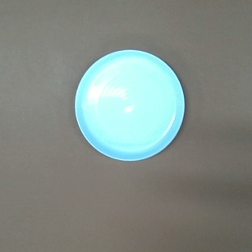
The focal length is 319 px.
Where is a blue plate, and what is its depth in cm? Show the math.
Location: (130, 105)
Endpoints: (75, 105), (185, 105)
Size in the image = 185 - 75 = 110 px
True size ~ 18.7 cm
Depth = focal length * true size / size in the image = 319 * 18.7 / 110 = 54.2 cm
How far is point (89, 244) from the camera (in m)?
0.603
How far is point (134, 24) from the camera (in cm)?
53.4
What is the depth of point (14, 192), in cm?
60.2
